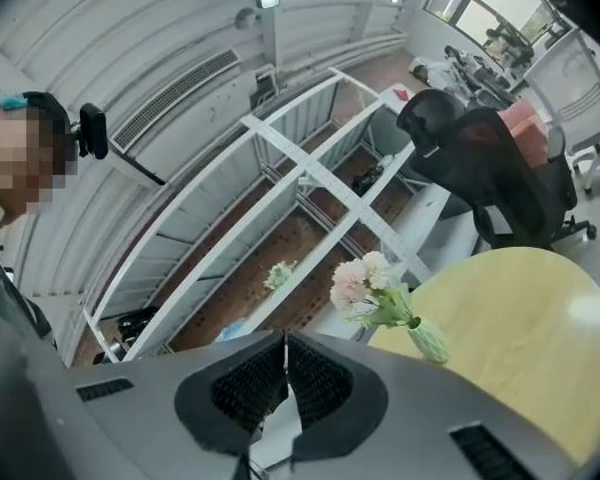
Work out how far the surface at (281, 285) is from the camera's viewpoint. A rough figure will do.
It's 97 centimeters away.
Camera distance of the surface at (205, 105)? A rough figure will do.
The camera is 117 centimeters from the surface at (205, 105).
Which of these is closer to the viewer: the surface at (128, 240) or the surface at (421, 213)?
The surface at (421, 213) is closer.
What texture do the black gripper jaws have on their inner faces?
Their inner faces have a fine, grid-like texture.
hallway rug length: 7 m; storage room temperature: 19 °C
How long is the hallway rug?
The hallway rug is 7 m long.
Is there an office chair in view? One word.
Yes
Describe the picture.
A wide-angle view over black gripper jaws shows a room with a round yellowish table, a vase of pink flowers, a black office chair, white-framed partitions and a person at the left edge.
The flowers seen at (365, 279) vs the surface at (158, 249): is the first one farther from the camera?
No
